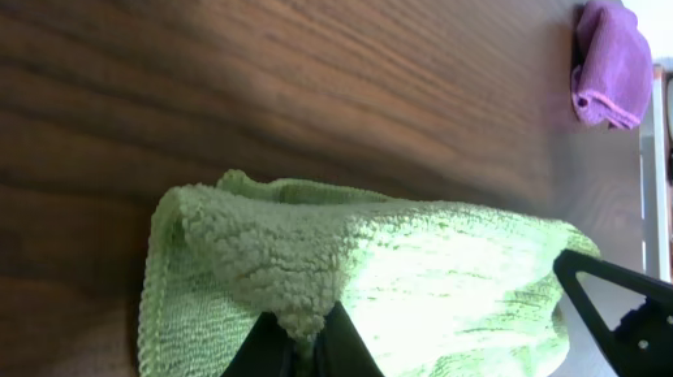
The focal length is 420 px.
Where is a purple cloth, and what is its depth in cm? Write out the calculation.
Location: (613, 77)
Edge pixels: (608, 121), (619, 5)
Span in pixels = √((619 − 608)² + (121 − 5)²) = 117 px
Physical span ≈ 12.2 cm
Depth = focal length × physical span ÷ span in pixels = 420 × 12.2 ÷ 117 = 43.8 cm
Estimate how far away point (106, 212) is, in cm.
10.4
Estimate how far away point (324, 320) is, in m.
0.075
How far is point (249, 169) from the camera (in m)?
0.135
